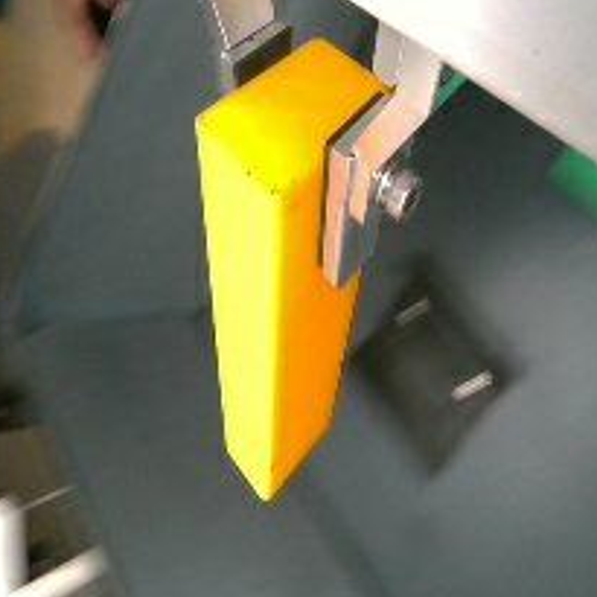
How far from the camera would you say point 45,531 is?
6.114 ft

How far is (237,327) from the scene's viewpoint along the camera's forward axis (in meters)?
0.158

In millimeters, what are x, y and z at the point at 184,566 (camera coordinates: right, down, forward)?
(-119, 211, 469)

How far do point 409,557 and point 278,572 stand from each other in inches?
5.35

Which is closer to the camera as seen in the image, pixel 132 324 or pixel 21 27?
pixel 132 324

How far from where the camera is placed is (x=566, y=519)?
1.322ft

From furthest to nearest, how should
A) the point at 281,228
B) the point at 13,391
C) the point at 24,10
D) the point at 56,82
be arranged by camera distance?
the point at 24,10
the point at 56,82
the point at 13,391
the point at 281,228

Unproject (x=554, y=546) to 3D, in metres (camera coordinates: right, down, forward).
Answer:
(0.226, 0.164, 0.407)

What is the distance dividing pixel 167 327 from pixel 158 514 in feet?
0.580

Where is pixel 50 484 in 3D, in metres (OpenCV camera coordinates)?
(-1.158, 0.655, 2.065)

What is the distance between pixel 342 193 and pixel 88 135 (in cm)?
46.4

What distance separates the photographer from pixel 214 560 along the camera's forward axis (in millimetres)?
474

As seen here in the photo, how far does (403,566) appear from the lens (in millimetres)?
470

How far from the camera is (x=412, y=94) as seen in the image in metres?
0.109

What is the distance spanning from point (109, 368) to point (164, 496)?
0.142 metres

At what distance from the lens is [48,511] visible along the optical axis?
186.4 centimetres

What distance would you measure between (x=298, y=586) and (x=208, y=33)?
44.2cm

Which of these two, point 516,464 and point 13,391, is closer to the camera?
point 516,464

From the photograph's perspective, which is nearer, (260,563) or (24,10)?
(260,563)

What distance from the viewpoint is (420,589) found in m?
0.462

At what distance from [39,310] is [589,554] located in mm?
620

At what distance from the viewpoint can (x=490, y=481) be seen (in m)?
0.431

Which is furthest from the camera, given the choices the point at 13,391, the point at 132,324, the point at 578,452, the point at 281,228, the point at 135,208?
the point at 13,391
